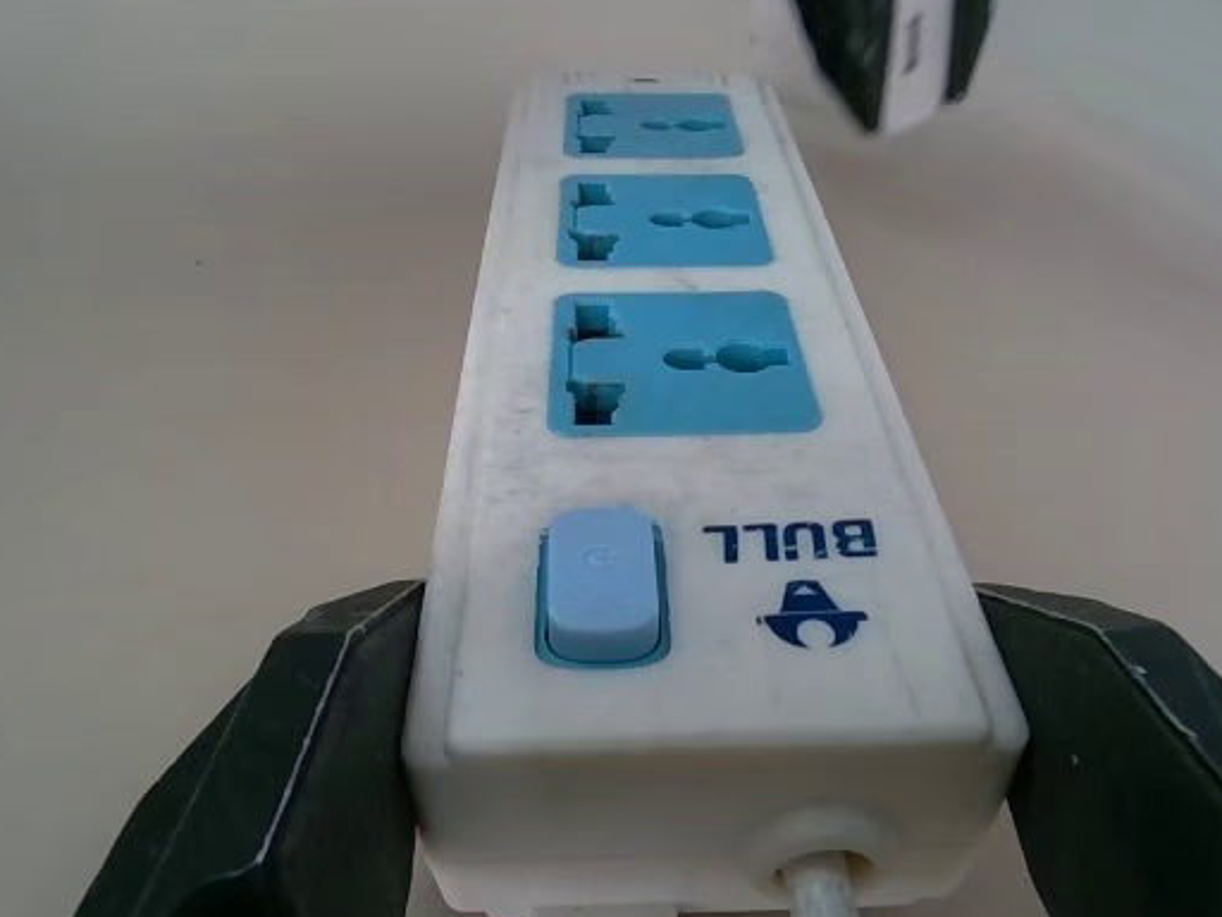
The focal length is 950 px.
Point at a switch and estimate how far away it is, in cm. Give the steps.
Position in the image: (600, 607)
Edges: (542, 586), (659, 586)
Size in pixels = 659 - 542 = 117 px
Actual size ≈ 1.0 cm
Depth = focal length · actual size / size in pixels = 950 · 1.0 / 117 = 8.1 cm
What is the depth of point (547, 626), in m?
0.083
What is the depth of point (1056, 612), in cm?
8.1
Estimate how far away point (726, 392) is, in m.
0.110
